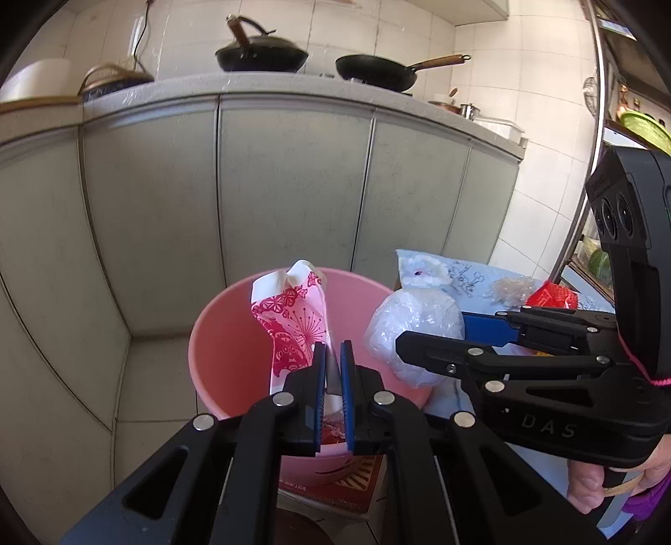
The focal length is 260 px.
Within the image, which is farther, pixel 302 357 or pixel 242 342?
pixel 242 342

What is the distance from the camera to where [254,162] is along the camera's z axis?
0.549 metres

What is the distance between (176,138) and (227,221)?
0.257m

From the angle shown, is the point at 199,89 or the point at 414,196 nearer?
the point at 199,89

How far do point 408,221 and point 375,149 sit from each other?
0.278 meters

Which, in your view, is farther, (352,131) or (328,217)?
(328,217)

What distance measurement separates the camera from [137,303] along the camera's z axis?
0.621 meters

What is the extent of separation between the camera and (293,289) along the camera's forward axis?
0.143m

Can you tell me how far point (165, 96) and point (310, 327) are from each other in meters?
0.603

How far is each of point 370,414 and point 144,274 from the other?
0.748 m

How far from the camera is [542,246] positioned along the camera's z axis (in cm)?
83.1

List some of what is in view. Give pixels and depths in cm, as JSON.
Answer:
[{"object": "pink bin", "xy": [217, 360], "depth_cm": 22.2}, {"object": "pink patterned wrapper", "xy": [292, 323], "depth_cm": 14.0}]

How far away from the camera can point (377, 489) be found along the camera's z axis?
290mm

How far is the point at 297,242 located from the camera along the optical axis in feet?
2.352

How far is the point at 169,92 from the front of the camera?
1.172 ft

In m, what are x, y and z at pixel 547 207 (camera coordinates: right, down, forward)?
(0.892, -0.323, 0.764)

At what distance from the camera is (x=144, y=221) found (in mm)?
513

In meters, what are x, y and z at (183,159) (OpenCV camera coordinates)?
(-0.349, -0.290, 0.477)
